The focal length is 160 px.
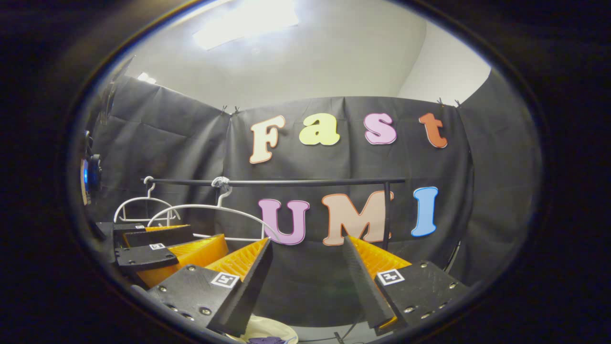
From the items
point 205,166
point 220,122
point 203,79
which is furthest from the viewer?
point 203,79

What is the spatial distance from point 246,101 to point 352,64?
1.26 metres

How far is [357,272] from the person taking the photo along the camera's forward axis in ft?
0.30

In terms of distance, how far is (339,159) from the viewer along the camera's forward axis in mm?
800

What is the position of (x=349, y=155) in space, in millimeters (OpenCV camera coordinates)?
(234, -124, 789)

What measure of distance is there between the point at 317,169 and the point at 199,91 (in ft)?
7.10

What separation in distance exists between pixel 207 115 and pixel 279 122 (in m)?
0.59

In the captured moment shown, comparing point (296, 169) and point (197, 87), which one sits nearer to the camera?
point (296, 169)

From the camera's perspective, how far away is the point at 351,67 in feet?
3.95

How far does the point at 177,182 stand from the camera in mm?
364

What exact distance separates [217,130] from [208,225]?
2.636ft

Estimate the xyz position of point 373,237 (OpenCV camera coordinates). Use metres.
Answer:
(0.355, 0.363, 0.682)

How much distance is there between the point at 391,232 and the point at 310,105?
1.02 m

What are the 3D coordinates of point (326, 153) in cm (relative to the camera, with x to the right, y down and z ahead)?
(11.1, -13.9, 82.8)

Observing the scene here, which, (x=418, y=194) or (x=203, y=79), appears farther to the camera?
(x=203, y=79)

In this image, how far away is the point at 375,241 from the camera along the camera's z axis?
0.68 meters

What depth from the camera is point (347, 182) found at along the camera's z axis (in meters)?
0.39

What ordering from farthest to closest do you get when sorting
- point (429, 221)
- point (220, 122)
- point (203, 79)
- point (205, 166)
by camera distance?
1. point (203, 79)
2. point (220, 122)
3. point (205, 166)
4. point (429, 221)

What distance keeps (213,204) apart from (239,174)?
0.31 meters

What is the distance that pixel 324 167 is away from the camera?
0.81m

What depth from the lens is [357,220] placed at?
70.5 cm

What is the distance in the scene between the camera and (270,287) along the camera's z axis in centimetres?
70.5

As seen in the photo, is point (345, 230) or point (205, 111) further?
point (205, 111)
